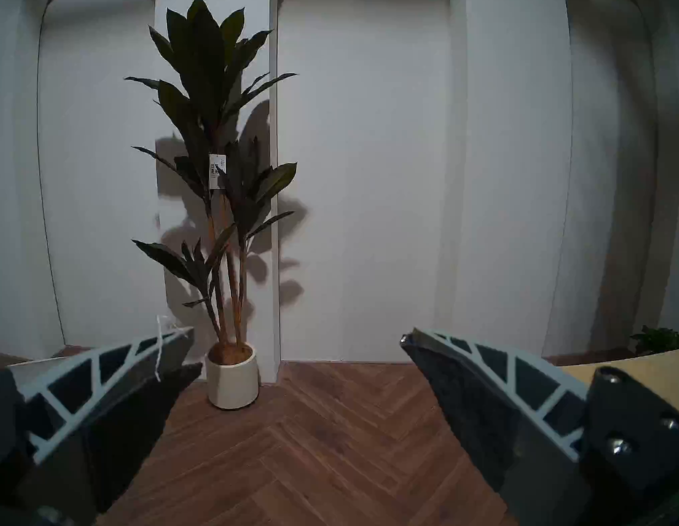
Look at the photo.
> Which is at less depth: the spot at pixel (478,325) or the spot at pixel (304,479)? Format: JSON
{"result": "spot at pixel (304,479)"}
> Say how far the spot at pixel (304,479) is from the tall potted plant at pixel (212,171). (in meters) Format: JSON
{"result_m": 1.09}
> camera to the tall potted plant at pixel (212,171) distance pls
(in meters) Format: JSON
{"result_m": 1.10}
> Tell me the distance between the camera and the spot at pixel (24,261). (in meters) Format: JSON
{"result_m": 1.33}
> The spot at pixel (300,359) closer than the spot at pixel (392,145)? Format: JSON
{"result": false}
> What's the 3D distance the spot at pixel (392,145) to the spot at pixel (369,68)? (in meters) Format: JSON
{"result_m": 0.36}
